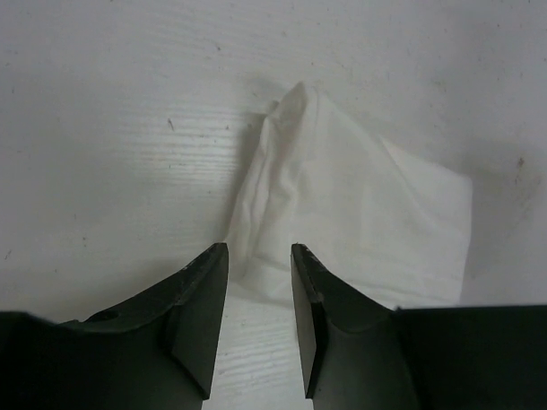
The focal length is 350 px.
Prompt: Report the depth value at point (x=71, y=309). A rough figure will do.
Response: 6 inches

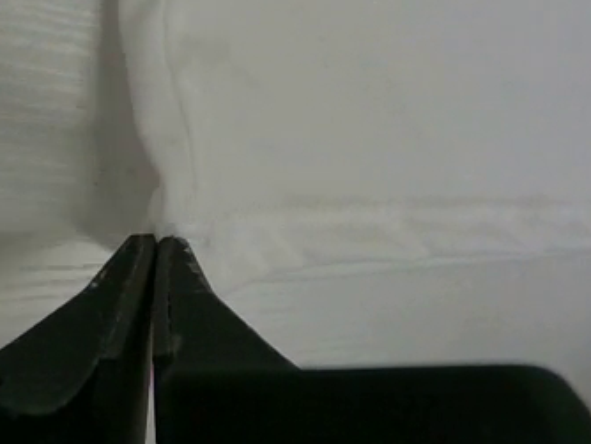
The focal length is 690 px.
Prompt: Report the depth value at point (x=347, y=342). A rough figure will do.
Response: 9 inches

